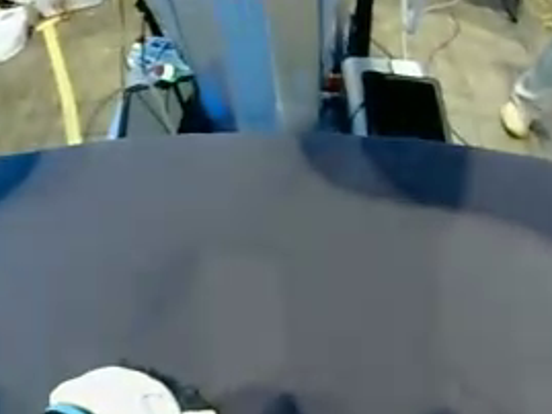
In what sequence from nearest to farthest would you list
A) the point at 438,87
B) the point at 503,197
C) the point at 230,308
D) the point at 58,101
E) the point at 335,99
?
the point at 230,308 → the point at 503,197 → the point at 438,87 → the point at 335,99 → the point at 58,101

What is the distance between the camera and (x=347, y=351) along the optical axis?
0.30 meters

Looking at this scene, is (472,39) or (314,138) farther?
(472,39)

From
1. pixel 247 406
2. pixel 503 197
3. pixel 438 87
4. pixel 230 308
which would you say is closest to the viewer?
pixel 247 406

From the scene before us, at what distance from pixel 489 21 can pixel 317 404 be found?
2.05m

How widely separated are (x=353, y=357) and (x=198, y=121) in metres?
0.79

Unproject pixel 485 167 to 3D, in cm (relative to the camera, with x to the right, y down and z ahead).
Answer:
(20.0, -4.7, 38.2)

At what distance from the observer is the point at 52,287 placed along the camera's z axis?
0.34 m

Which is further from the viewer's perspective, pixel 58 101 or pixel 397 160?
pixel 58 101

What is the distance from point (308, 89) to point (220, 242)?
1.702ft

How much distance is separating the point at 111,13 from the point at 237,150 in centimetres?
191.3

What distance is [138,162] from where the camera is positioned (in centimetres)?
39.9

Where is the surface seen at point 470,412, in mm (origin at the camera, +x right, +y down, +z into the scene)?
(152, 140, 273)

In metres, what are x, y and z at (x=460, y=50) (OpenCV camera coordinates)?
(0.776, -0.680, 1.615)

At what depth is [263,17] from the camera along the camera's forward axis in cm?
60.0

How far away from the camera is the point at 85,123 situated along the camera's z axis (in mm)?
1496

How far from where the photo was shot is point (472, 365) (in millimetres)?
291

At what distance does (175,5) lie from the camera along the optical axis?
64.8cm

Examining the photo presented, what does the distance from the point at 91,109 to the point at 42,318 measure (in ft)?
4.57

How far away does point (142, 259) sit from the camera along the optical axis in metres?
0.35

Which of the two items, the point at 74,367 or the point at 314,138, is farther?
the point at 314,138

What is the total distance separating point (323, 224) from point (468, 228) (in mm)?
128

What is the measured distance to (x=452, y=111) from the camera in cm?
142.8
